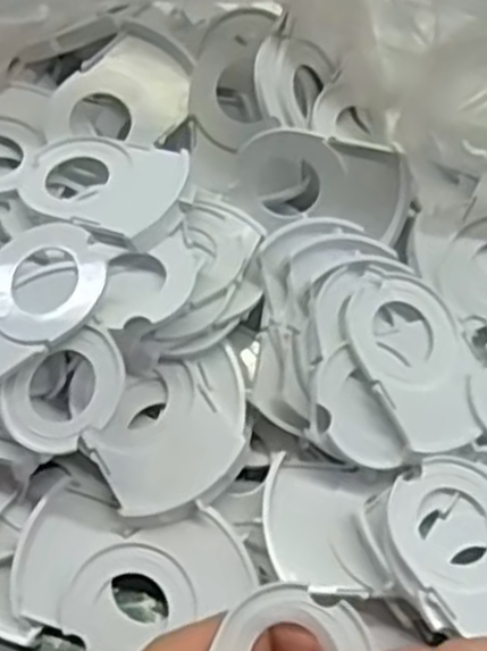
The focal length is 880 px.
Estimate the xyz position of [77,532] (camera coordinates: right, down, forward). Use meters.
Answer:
(-0.068, 0.085, 0.358)

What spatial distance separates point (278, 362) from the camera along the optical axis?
0.378 meters

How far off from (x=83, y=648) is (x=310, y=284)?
172 millimetres

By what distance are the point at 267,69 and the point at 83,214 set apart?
10.4 cm

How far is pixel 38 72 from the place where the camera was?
0.452 meters

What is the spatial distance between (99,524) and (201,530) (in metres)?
0.042

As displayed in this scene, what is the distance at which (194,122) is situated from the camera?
0.416 m

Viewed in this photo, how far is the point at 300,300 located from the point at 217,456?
0.245 feet

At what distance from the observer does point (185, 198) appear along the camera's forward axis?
1.261ft

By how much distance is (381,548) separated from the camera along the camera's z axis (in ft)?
1.132

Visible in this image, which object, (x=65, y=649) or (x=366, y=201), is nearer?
(x=65, y=649)

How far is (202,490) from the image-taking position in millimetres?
354

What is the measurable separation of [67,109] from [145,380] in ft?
0.456

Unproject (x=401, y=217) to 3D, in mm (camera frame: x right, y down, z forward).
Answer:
(70, -49, 401)

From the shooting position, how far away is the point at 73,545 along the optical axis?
1.166 ft

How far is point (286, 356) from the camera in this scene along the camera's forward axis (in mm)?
377

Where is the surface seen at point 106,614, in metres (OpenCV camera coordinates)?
(-0.055, 0.114, 0.346)

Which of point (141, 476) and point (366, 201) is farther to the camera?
point (366, 201)

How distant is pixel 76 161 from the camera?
405 mm

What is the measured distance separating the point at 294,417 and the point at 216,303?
0.058 metres

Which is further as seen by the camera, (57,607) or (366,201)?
(366,201)
